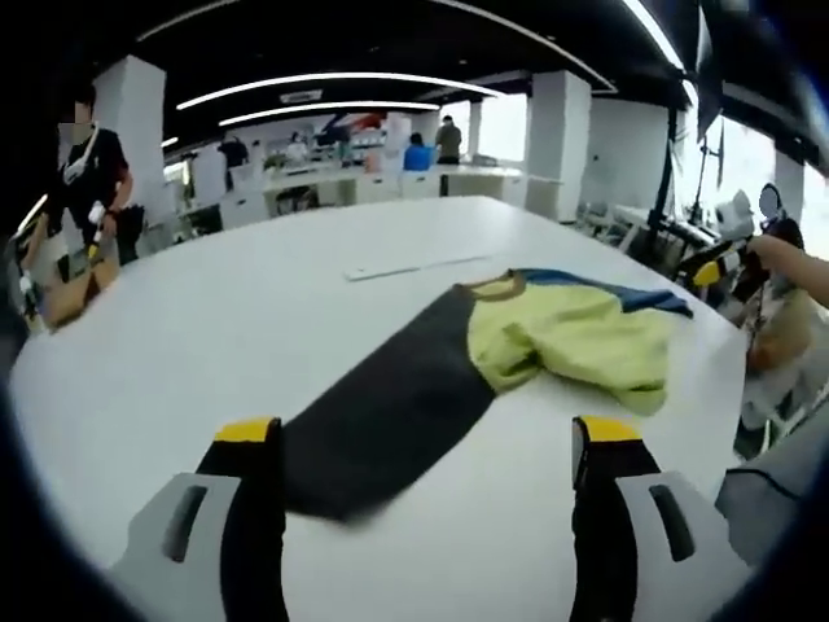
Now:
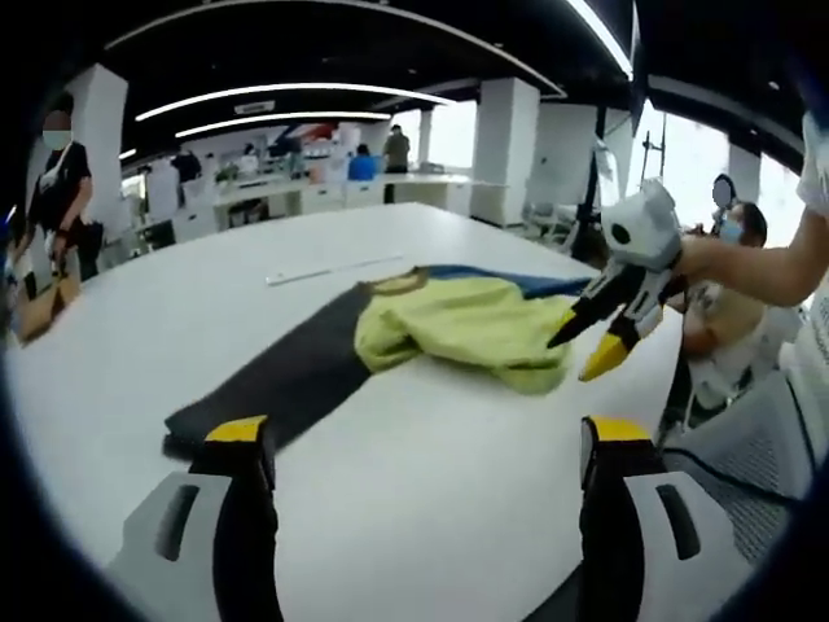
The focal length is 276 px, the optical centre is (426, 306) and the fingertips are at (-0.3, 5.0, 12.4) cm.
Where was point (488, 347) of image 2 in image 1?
[613, 367]
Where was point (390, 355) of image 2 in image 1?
[515, 374]
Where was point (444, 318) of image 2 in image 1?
[566, 333]
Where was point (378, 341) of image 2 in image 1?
[504, 358]
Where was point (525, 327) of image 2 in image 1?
[641, 345]
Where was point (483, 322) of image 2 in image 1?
[601, 338]
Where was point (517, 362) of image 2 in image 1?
[640, 383]
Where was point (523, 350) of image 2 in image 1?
[643, 370]
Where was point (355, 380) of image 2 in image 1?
[482, 402]
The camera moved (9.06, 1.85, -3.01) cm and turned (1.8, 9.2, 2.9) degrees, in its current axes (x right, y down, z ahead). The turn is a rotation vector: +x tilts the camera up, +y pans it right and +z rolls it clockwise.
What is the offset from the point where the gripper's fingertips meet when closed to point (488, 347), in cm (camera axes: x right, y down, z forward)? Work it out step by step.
In image 1: (613, 367)
Lens distortion: too large to triangulate
Depth: about 30.1 cm
Right of the camera: about 7.0 cm
Down from the camera: about 4.7 cm
Offset = (right, down, depth) - fingertips = (7.0, 4.7, 30.1) - (-0.3, 5.0, 12.4) = (7.3, -0.3, 17.7) cm
Between the fingers? no
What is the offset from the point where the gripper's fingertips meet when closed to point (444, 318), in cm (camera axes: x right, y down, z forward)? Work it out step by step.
In image 1: (566, 333)
Lens distortion: too large to triangulate
Depth: about 34.5 cm
Right of the camera = (x - centre x) * depth / focal length = (444 - 426) * 34.5 / 276 = 2.2 cm
Down from the camera = (y - centre y) * depth / focal length = (318 - 306) * 34.5 / 276 = 1.5 cm
Offset = (right, down, depth) - fingertips = (2.2, 1.5, 34.5) - (-0.3, 5.0, 12.4) = (2.5, -3.5, 22.1) cm
Between the fingers? no
